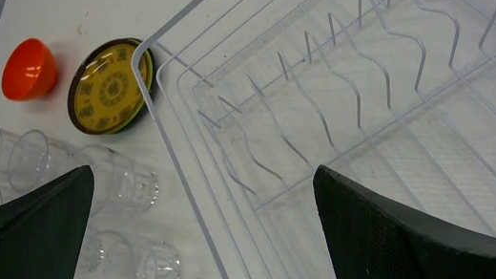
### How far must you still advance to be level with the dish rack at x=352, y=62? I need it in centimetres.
About 21.4 centimetres along the axis.

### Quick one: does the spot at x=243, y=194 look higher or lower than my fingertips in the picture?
The spot at x=243, y=194 is lower in the picture.

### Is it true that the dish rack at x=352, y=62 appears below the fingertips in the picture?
No.

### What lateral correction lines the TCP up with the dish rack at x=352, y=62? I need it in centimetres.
15.7 centimetres to the right, approximately.

